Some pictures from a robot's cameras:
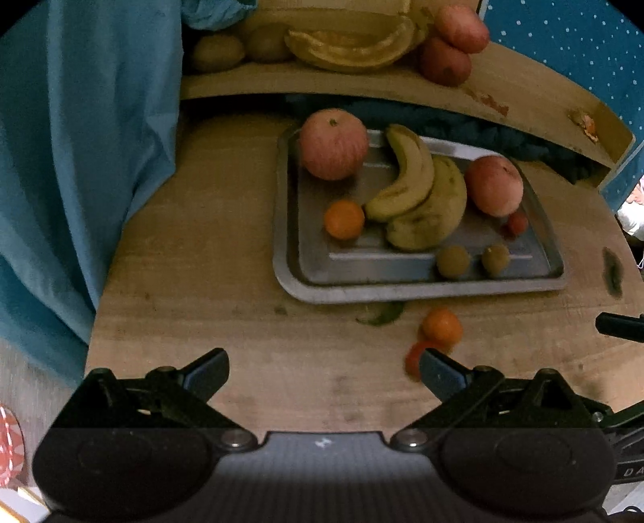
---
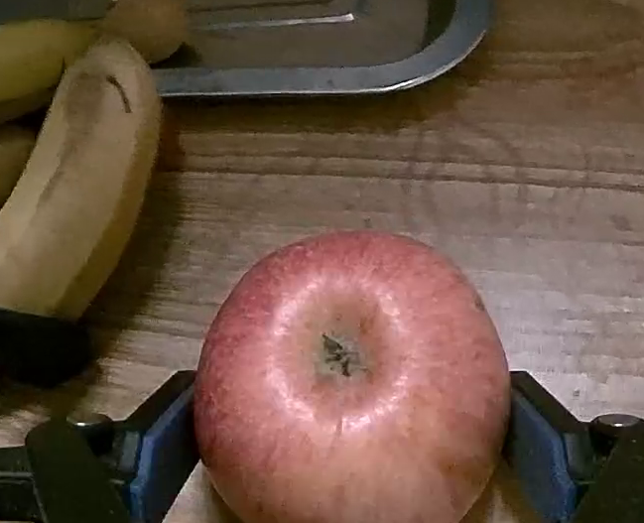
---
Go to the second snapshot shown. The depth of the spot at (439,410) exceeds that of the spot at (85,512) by 0.04 m.
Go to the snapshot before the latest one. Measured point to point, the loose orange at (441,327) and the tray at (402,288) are 0.04 m apart.
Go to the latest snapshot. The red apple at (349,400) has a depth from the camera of 0.11 m.
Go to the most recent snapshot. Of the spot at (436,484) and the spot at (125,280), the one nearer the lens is the spot at (436,484).
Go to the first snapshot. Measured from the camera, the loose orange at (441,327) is 0.20 m away.
